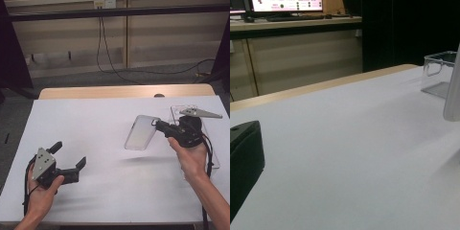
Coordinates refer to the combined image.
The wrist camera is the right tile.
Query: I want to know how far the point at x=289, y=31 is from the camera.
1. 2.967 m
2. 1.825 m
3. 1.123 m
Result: 3
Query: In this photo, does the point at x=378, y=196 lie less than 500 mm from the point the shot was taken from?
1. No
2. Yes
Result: 2
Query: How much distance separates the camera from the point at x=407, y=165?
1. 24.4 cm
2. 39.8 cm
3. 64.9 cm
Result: 1
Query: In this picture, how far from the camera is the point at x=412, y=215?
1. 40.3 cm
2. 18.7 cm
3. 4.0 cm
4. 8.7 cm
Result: 2
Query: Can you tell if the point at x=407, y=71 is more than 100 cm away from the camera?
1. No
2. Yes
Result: 1
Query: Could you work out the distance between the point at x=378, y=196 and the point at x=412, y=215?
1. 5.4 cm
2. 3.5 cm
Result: 2
